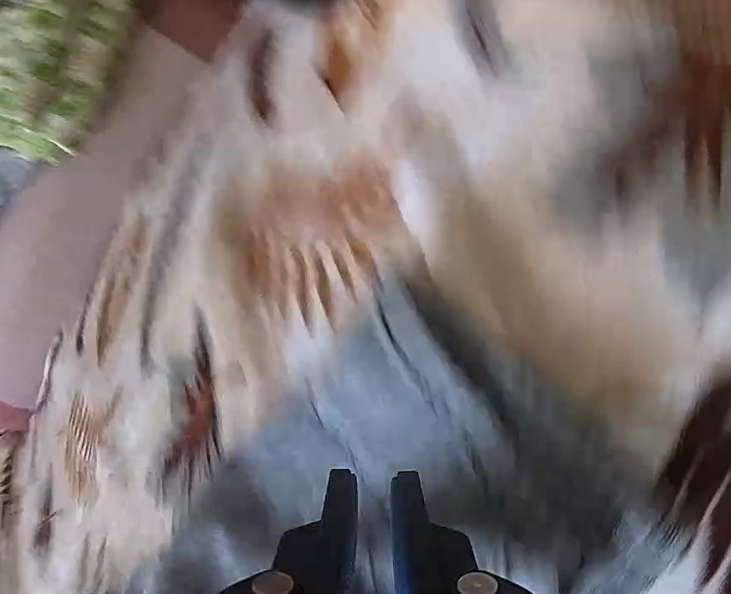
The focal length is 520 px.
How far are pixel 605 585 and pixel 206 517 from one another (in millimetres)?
179

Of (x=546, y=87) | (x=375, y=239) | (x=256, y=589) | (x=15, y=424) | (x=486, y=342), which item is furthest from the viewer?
(x=15, y=424)

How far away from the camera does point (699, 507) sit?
5.08 inches

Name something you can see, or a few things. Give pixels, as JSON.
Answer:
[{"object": "pants", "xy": [359, 395]}]

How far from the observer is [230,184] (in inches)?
15.98

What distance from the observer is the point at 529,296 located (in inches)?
7.83

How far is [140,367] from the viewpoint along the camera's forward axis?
0.425 m

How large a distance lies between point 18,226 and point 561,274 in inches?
26.56

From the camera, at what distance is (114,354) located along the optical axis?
0.479 meters

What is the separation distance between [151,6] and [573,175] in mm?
564

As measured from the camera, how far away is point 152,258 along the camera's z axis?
0.480 meters

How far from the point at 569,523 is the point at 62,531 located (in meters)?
0.550

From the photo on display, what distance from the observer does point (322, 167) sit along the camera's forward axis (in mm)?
333

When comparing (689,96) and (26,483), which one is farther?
(26,483)

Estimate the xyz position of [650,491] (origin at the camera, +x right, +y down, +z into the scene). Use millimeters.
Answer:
(93, 61, 140)

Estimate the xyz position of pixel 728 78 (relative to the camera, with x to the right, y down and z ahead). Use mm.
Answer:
(151, -96, 163)

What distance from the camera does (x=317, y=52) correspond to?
15.60 inches

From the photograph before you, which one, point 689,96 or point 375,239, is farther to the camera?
point 375,239
